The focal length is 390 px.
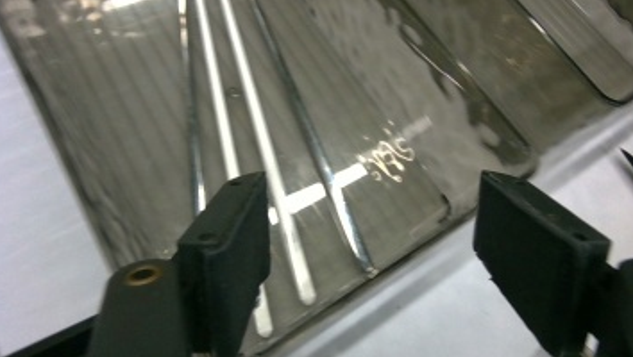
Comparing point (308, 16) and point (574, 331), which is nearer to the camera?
point (574, 331)

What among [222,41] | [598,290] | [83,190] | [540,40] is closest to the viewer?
[598,290]

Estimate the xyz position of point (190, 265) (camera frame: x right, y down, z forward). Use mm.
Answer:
(-22, 15, 69)

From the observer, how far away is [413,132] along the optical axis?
0.219 meters

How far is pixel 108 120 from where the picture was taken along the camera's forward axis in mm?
218

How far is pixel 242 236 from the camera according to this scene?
78 millimetres

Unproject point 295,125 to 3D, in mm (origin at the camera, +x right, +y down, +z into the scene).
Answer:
(-12, -31, 227)

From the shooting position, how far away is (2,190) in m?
0.199

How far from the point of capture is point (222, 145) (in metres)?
0.218

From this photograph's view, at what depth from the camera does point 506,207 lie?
85 mm

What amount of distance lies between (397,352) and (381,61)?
0.502ft

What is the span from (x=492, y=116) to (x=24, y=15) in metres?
0.269

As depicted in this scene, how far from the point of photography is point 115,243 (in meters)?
0.194

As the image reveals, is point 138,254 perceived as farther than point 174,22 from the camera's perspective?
No

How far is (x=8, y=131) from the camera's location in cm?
21.1

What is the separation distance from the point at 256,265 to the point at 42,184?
0.170m

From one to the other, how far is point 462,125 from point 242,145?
117 millimetres

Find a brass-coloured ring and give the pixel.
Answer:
(142, 273)
